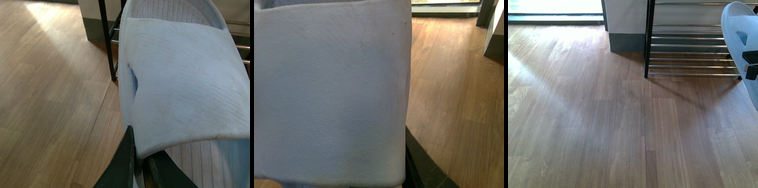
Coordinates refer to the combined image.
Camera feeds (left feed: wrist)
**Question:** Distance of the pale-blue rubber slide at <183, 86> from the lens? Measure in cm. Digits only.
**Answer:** 7

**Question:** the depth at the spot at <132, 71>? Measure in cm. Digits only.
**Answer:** 10

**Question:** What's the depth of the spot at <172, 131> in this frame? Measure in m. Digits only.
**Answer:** 0.06

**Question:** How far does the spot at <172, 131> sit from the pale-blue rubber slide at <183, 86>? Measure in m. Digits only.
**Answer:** 0.02

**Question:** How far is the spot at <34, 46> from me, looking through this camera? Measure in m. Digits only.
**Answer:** 0.83

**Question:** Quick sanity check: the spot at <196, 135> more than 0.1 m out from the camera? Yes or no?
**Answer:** No

